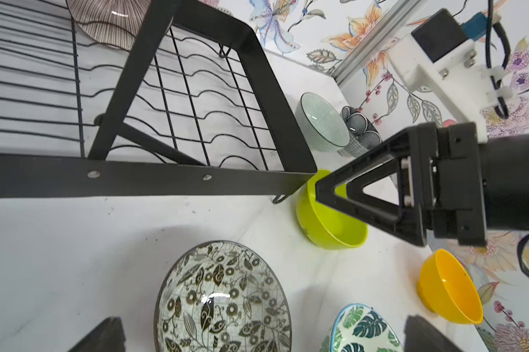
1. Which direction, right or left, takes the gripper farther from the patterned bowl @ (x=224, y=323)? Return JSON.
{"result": "right"}
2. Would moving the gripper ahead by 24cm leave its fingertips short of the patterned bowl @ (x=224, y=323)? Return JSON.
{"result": false}
